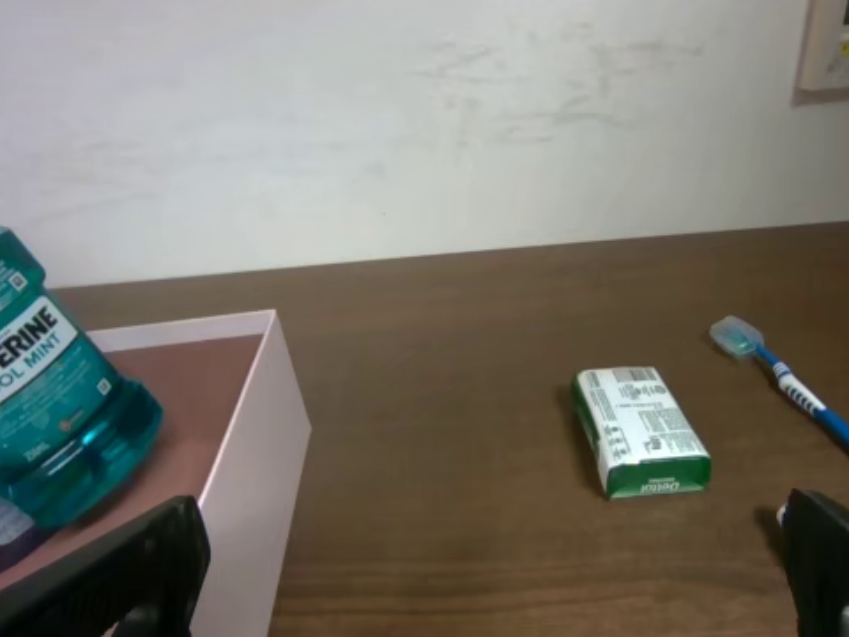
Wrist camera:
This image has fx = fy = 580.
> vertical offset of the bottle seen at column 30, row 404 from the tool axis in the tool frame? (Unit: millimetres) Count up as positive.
-77
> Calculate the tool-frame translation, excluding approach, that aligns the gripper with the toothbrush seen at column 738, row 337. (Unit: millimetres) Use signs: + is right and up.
+188, -118
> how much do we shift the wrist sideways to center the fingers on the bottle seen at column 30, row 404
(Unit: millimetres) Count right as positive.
-211
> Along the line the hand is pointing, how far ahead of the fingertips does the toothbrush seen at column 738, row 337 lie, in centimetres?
30.7
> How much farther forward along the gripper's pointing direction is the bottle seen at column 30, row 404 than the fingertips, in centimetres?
15.1
